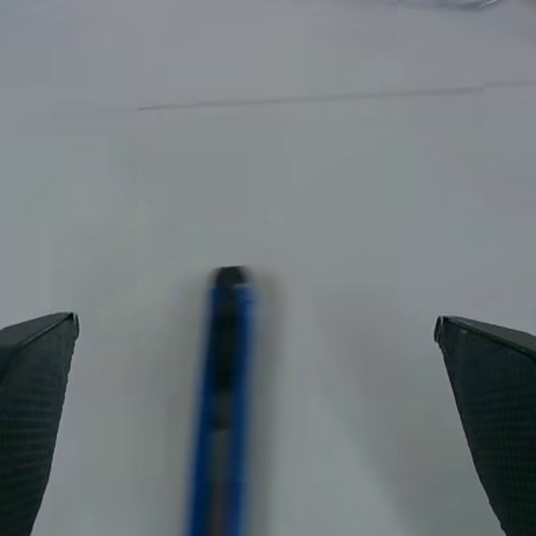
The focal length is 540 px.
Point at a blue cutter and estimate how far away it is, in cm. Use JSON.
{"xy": [221, 436], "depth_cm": 15.7}
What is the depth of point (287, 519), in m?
0.140
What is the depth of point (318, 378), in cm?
16.1
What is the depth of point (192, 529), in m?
0.142
